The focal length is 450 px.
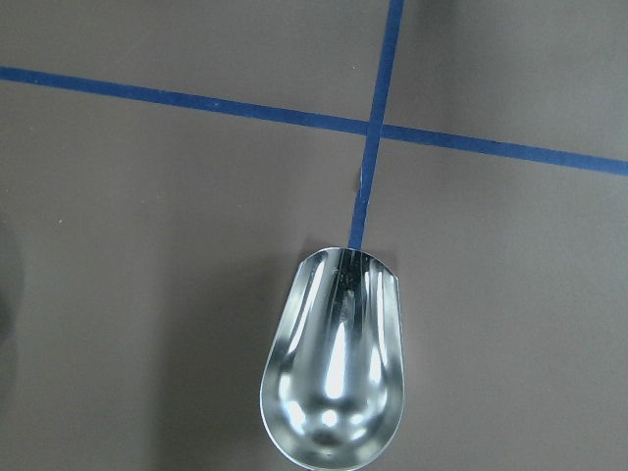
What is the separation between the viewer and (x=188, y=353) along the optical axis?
34.4cm

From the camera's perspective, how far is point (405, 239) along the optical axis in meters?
0.331

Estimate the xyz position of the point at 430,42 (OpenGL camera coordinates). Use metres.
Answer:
(0.082, 0.136, -0.323)

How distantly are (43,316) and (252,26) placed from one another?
0.271 metres

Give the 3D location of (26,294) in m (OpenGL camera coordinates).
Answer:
(-0.223, -0.047, -0.349)

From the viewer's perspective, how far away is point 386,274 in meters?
0.321

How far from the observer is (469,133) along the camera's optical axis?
12.81 inches

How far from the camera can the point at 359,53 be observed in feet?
1.069

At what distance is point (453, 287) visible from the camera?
33.2cm

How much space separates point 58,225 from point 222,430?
7.87 inches

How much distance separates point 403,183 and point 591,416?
0.719 ft

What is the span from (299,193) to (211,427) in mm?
190

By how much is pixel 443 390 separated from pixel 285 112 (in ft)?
0.772

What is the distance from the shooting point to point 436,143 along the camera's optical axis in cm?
32.7

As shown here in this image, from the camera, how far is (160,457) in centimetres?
34.9

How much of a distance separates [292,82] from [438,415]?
0.267m

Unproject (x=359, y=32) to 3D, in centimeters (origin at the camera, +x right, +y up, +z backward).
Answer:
(3.2, 14.4, -32.5)

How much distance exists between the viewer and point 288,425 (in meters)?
0.313

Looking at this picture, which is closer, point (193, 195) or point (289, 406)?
point (289, 406)

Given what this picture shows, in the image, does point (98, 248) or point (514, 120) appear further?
point (98, 248)
